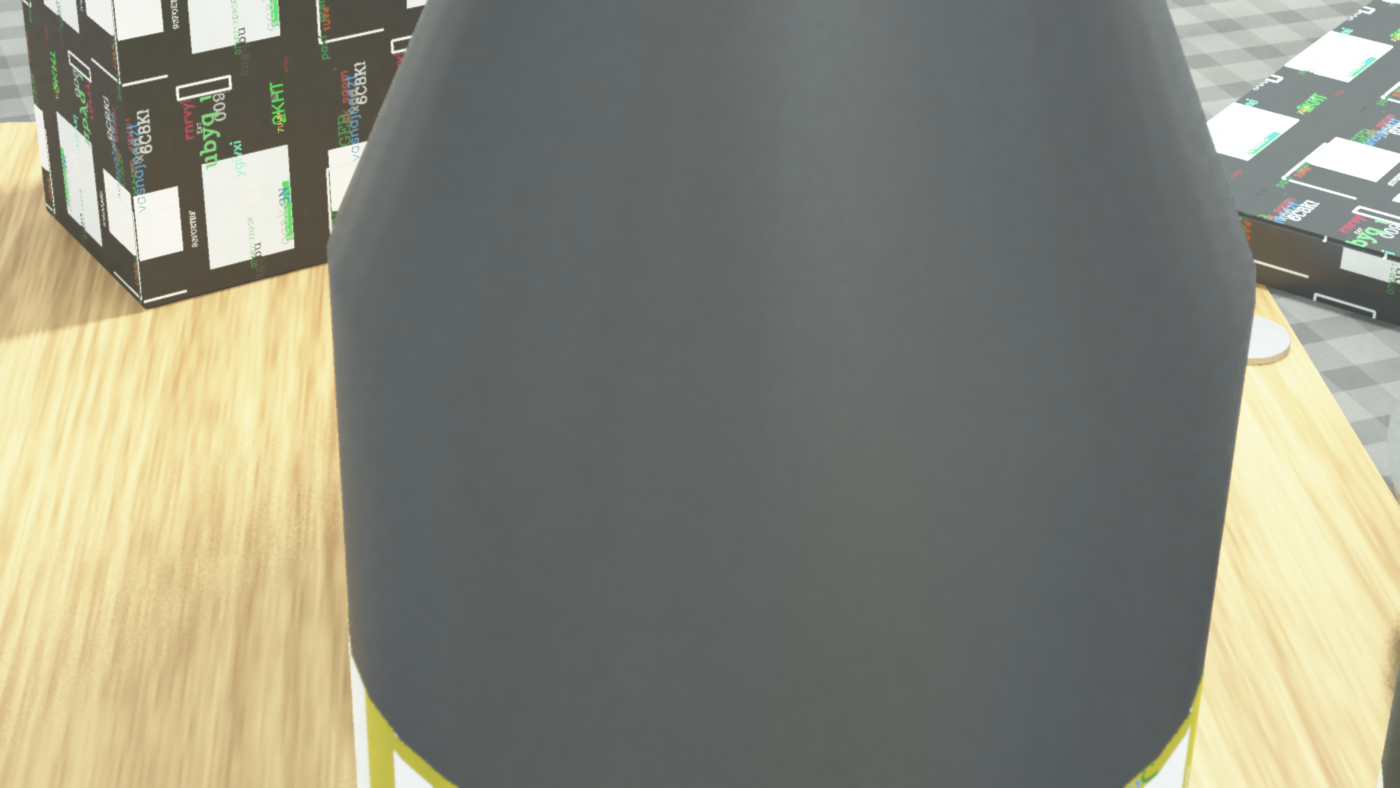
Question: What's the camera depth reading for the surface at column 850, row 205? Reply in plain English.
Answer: I'd estimate 17.8 centimetres.

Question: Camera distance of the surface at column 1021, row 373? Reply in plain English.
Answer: Its depth is about 18.3 centimetres.

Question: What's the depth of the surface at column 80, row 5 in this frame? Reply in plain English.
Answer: Approximately 57.5 centimetres.

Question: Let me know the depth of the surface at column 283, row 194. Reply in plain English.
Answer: The surface at column 283, row 194 sits about 60.1 centimetres away.

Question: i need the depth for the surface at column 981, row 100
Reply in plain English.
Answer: 18.0 centimetres from the camera.

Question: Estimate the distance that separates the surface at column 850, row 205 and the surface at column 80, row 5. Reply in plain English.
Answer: They're about 43.0 centimetres apart.

